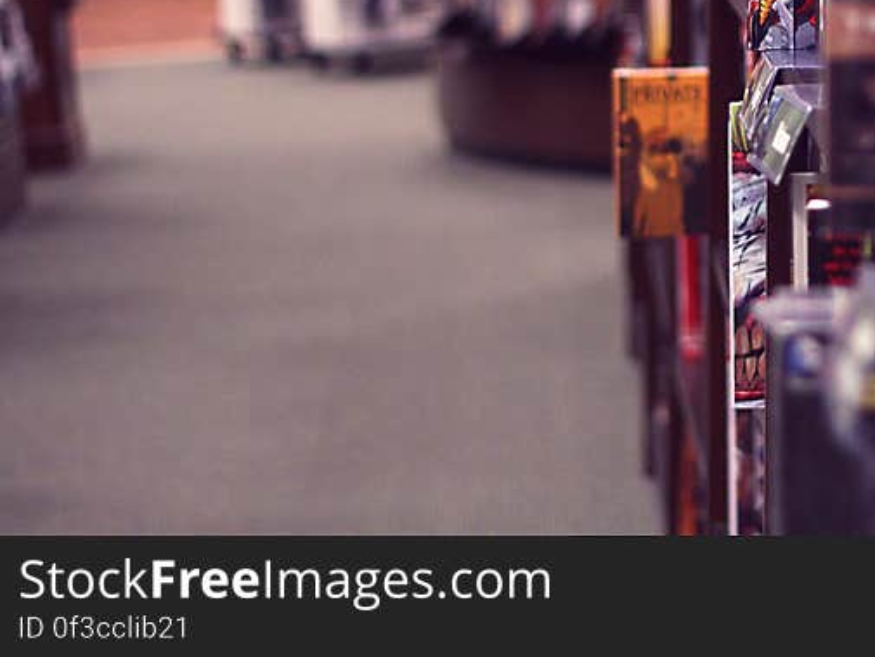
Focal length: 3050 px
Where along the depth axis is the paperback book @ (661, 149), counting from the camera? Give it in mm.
roughly 3359 mm
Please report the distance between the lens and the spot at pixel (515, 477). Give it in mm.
roughly 4408 mm
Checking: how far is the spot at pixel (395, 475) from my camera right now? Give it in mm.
roughly 4408 mm
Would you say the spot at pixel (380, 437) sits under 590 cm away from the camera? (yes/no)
yes
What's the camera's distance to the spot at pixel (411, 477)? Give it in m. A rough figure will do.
roughly 4.40 m
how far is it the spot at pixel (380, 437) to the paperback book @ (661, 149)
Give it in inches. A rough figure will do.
roughly 56 in
